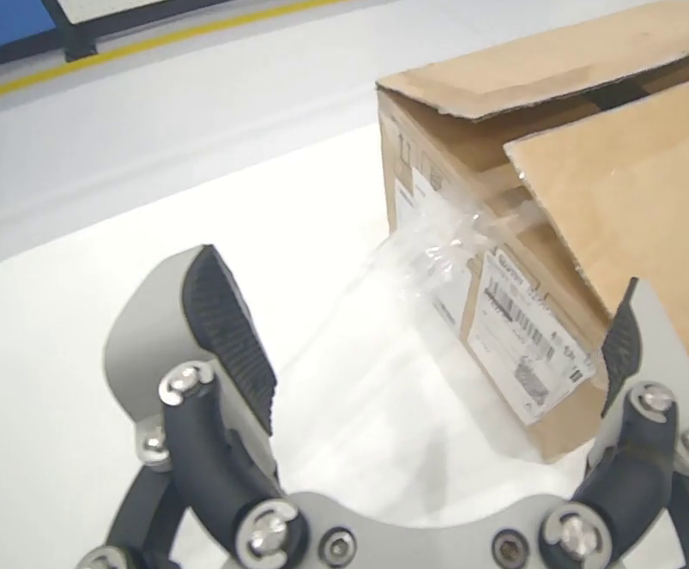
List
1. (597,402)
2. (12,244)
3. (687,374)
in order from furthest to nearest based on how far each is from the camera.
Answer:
(12,244), (597,402), (687,374)

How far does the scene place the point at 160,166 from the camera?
1513 mm

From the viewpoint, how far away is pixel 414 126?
0.765 ft

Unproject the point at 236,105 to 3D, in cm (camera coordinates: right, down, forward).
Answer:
(-42.6, -70.7, 166.8)

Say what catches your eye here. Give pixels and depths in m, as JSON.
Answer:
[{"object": "box", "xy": [637, 194], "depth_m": 0.161}]

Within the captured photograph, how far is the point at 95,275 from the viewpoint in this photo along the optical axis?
1.361 feet

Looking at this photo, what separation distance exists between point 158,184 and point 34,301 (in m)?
1.165

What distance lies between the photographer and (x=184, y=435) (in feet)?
0.250

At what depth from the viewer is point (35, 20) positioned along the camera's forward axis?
1.885m

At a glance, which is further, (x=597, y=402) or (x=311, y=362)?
(x=311, y=362)

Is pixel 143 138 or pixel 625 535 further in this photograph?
pixel 143 138

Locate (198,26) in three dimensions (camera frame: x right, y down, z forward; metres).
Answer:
(-0.725, -1.275, 2.067)

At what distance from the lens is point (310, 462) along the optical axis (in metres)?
0.299

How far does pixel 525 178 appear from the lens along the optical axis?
0.518ft

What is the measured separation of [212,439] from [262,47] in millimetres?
2176

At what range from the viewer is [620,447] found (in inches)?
2.79

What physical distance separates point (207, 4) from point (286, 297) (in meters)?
2.297

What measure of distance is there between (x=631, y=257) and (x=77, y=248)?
0.469m
